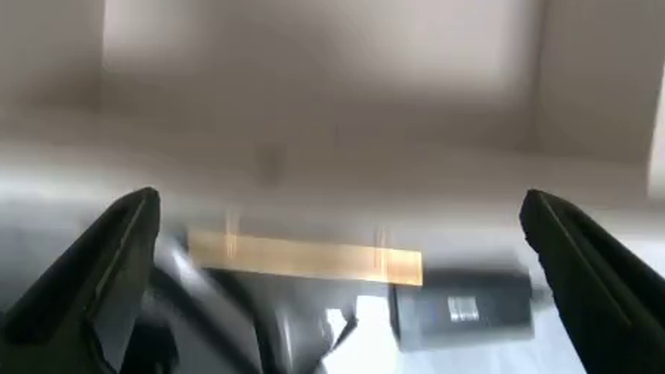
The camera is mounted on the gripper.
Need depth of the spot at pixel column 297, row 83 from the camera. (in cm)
37.8 centimetres.

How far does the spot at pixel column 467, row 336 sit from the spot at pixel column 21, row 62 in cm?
70.7 centimetres.

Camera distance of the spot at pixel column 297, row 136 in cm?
37.5 centimetres.

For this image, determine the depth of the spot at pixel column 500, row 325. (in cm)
76.7 centimetres.

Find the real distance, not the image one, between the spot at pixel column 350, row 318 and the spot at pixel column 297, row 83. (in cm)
51.3 centimetres.

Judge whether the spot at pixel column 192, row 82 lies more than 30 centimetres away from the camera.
Yes.

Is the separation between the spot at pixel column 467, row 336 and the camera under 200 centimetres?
Yes.

